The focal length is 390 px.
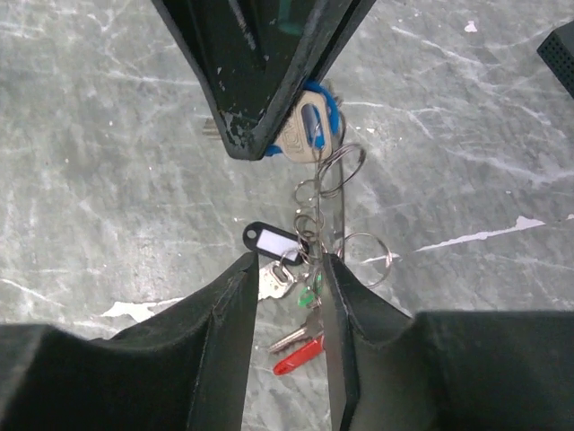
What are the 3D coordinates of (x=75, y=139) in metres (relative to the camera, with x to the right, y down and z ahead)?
(-0.168, -0.061, 0.317)

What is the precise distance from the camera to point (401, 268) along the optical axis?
0.28 metres

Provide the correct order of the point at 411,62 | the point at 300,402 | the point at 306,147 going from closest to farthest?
1. the point at 306,147
2. the point at 300,402
3. the point at 411,62

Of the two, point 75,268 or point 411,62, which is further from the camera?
point 411,62

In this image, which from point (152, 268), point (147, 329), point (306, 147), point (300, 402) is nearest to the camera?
point (147, 329)

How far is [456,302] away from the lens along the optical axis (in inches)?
10.60

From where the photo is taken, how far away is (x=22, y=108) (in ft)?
1.07

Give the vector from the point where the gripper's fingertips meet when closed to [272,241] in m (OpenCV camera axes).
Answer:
(-0.012, 0.000, 0.130)

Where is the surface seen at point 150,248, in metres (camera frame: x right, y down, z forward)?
(-0.100, 0.024, 0.290)

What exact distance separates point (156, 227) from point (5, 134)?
15.2cm

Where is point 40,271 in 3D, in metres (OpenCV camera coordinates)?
(-0.178, 0.041, 0.289)

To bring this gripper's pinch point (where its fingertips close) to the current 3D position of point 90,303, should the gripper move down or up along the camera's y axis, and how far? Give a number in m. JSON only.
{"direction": "down", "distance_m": 0.044}

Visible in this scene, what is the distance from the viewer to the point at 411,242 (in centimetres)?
28.2

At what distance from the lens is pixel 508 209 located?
28.5 cm

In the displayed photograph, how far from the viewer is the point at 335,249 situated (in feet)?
0.93

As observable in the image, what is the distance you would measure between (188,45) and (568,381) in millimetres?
114

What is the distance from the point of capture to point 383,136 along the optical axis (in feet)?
1.00

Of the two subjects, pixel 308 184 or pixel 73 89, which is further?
pixel 73 89

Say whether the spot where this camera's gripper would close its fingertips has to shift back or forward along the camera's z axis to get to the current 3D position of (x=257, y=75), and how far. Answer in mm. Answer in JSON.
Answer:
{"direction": "back", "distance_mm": 38}

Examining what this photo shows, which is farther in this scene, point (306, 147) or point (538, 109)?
point (538, 109)

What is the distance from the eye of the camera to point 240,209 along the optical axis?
0.29 metres

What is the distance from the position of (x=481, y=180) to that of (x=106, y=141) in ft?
0.97

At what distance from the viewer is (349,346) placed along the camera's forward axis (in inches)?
2.39

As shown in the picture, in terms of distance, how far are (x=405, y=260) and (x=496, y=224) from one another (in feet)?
0.25

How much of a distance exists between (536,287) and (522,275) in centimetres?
1.3

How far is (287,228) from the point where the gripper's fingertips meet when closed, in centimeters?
14.0

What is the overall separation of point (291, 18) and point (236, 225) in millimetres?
207
